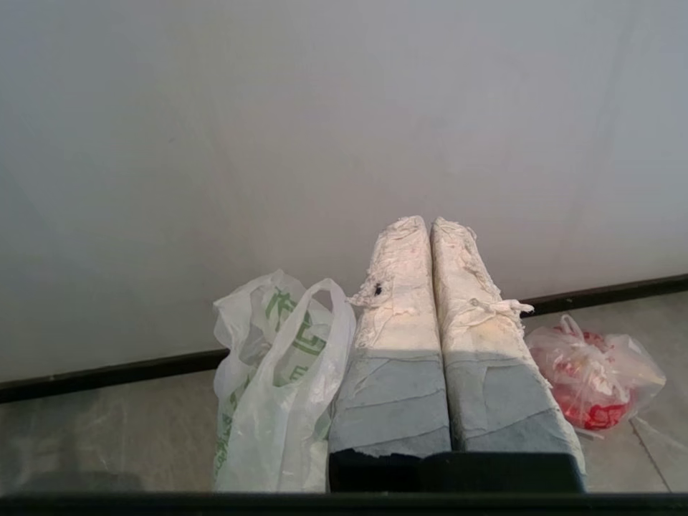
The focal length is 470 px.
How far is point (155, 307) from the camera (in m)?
0.754
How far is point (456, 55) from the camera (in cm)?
56.0
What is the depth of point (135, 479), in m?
0.734
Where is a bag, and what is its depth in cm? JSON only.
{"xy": [606, 378], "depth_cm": 72.0}
